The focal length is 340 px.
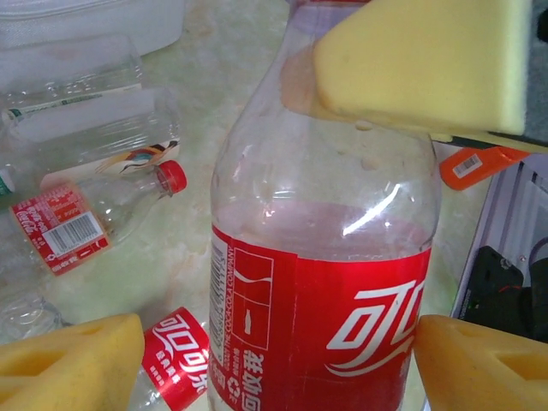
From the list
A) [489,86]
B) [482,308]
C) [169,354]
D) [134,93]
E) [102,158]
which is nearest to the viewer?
[489,86]

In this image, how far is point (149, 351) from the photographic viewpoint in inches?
8.94

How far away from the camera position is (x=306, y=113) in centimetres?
7.9

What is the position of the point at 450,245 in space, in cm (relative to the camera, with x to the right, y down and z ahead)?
(23.3, 5.3, 44.1)

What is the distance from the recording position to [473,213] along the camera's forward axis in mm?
481

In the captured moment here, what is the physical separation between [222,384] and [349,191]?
0.183ft

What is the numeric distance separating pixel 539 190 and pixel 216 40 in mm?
570

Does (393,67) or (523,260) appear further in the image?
(523,260)

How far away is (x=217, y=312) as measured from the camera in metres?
0.081

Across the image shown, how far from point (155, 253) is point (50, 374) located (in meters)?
0.259

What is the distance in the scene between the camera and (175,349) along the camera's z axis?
230 mm

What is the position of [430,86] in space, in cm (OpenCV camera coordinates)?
(3.2, -2.4, 6.7)

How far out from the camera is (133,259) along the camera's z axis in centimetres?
30.0

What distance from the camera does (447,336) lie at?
0.254ft

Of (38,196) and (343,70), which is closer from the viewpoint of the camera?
(343,70)

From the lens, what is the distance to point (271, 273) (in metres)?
0.069

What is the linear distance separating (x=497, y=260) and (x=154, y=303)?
0.431 m

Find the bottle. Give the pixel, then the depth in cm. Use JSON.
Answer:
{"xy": [325, 215], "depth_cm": 7.1}
